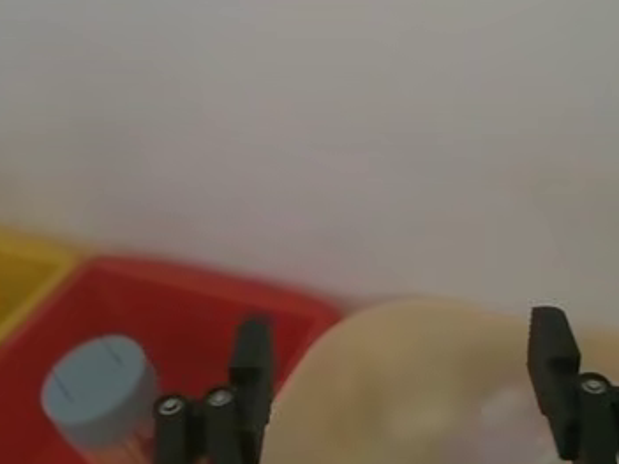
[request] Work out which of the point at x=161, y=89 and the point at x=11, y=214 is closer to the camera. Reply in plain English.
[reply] Measured from the camera, the closer of the point at x=161, y=89 and the point at x=11, y=214 is the point at x=161, y=89.
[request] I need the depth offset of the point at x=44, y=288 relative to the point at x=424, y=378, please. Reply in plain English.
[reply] The extra depth of the point at x=44, y=288 over the point at x=424, y=378 is 2.6in.
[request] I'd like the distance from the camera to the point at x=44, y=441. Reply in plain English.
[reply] The point at x=44, y=441 sits 16.7in from the camera.
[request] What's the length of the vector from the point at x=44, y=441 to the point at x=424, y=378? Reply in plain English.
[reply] Between the point at x=44, y=441 and the point at x=424, y=378, the distance is 8.9in.
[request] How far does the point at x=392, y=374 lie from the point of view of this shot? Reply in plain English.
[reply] The scene depth at the point at x=392, y=374 is 14.2in.
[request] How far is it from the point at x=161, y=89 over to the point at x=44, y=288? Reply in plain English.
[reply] As the crow flies, the point at x=161, y=89 to the point at x=44, y=288 is 6.2in.
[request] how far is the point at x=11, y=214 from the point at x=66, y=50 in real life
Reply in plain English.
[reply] distance from the point at x=66, y=50 to the point at x=11, y=214 is roughly 7.0in
